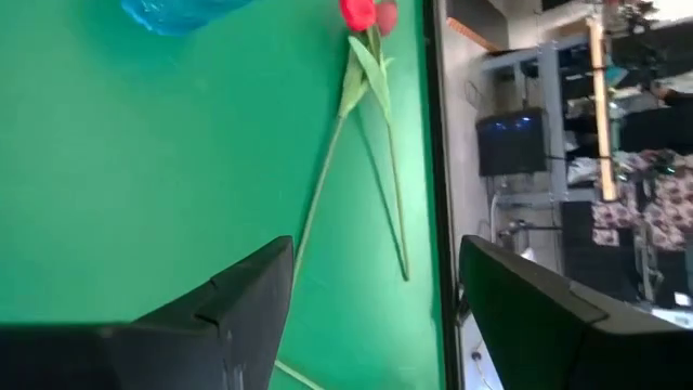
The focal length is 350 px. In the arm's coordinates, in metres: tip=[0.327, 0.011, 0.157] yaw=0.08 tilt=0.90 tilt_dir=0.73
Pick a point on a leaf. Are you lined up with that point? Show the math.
Leaf: at (371, 68)
Going straight down, the gripper lands at: (176, 245)
Error right in the picture ≈ 0.171 m
Error up in the picture ≈ 0.176 m
Picture right, in the arm's axes = (cos(yaw), sin(yaw)) = (cos(0.08), sin(0.08)) = (0.997, 0.080)
Picture up, in the arm's axes = (-sin(yaw), cos(yaw)) = (-0.080, 0.997)
Move = error right × picture right + error up × picture up = 0.171 × (0.997, 0.080) + 0.176 × (-0.080, 0.997) = (0.156, 0.189) m
Goal = tip + move = (0.327, 0.011) + (0.156, 0.189) = (0.483, 0.200) m
Distance to move = √(0.156² + 0.189²) = 0.245 m
Lined up (within 0.02 m)? 0.245 ≥ 0.02, so no
